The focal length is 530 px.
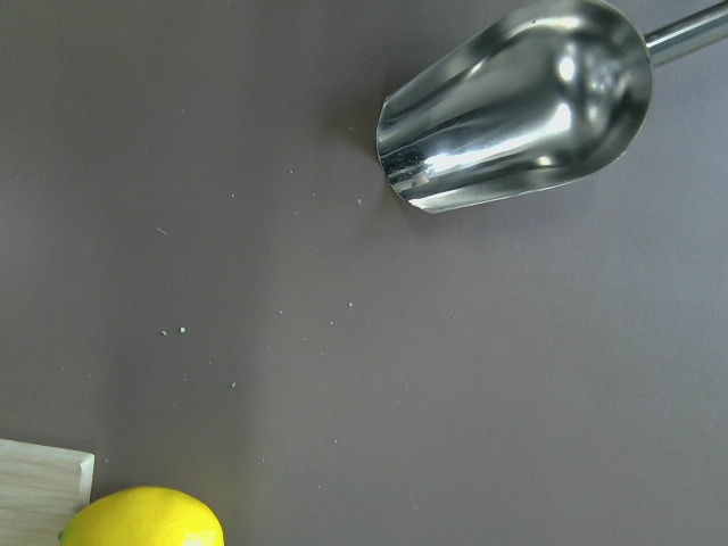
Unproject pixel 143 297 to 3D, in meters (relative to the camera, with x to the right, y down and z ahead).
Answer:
(-0.135, 0.016, 0.320)

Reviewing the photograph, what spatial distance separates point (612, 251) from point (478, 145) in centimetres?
11.5

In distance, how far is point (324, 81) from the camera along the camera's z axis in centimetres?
31.4

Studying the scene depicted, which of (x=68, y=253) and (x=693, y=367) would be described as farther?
(x=693, y=367)

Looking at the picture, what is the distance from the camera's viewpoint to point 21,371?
32.0 cm

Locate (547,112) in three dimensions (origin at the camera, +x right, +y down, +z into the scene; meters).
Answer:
(0.102, -0.090, 0.295)

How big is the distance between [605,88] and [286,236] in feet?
0.657

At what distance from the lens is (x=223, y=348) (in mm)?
326

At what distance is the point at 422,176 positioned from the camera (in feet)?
1.015

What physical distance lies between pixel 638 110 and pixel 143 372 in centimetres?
32.3

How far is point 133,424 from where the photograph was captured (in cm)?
32.7

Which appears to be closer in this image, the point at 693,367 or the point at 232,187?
the point at 232,187

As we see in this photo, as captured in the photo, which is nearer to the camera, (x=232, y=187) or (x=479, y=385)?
(x=232, y=187)

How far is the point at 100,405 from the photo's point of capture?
32.5 centimetres

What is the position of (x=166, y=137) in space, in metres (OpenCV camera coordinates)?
(-0.118, -0.080, 0.312)

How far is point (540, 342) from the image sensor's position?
0.337 metres

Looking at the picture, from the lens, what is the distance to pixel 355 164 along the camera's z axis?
1.049ft

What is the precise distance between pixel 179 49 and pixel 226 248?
0.391 ft

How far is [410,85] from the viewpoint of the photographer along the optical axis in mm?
298

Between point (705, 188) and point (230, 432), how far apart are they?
0.339 meters
